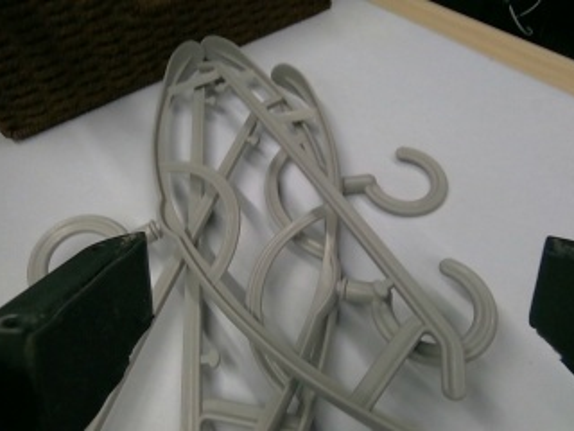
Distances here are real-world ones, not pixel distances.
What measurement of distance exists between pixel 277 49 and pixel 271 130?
0.524 feet

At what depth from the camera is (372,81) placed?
378mm

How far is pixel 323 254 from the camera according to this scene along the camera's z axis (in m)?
0.26

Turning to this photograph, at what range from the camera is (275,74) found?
37.6 centimetres

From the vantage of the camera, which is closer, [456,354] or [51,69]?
[456,354]

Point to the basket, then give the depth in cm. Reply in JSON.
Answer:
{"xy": [99, 49], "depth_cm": 34.2}

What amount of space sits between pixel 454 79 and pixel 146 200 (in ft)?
1.00

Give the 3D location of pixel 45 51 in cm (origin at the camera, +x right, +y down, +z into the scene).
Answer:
(-19.4, -13.3, 31.9)

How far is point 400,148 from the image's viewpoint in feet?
1.02

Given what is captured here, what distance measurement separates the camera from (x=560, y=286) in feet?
0.25

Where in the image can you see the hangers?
[280, 243]

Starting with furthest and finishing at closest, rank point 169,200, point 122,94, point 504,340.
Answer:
point 122,94 → point 169,200 → point 504,340

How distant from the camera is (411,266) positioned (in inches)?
9.88

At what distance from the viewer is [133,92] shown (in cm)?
38.4

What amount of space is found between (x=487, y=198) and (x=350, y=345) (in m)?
0.15

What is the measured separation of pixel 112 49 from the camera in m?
0.35

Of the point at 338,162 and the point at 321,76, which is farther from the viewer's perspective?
the point at 321,76

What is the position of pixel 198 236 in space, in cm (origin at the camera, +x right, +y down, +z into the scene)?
(-6.0, 1.4, 26.7)

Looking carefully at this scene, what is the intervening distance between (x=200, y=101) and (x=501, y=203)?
0.873 feet
